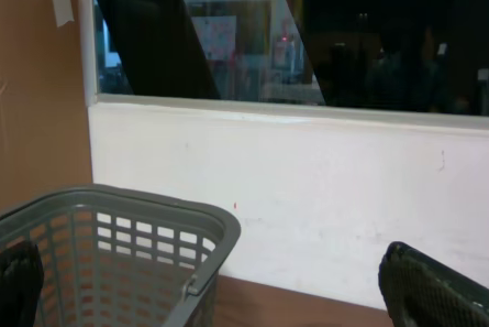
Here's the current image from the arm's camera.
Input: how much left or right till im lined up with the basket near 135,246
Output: 10.4 centimetres left.
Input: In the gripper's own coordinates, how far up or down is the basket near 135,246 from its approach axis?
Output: 29.7 centimetres down.
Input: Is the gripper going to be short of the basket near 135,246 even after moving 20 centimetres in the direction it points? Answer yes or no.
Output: Yes.
